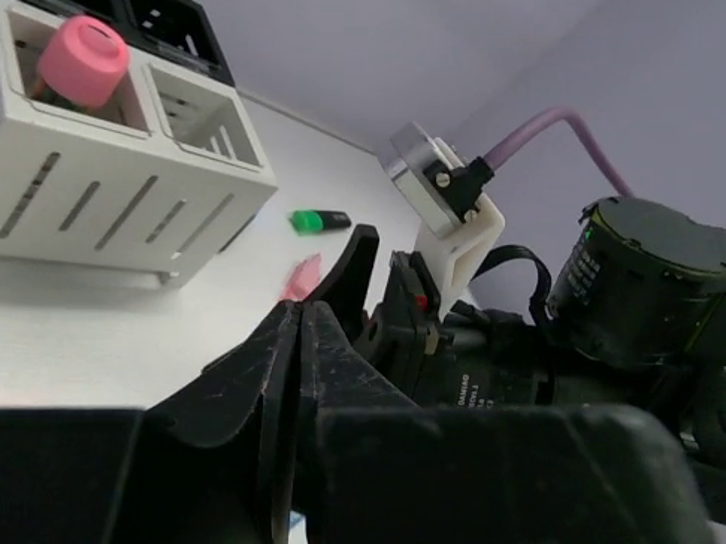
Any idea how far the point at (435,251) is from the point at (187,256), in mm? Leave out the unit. 247
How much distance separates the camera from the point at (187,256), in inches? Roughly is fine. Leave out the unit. 17
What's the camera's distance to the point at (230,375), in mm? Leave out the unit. 94
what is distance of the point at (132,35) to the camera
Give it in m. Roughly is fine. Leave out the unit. 0.39
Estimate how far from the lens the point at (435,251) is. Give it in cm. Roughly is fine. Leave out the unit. 24
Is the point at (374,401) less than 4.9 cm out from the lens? no
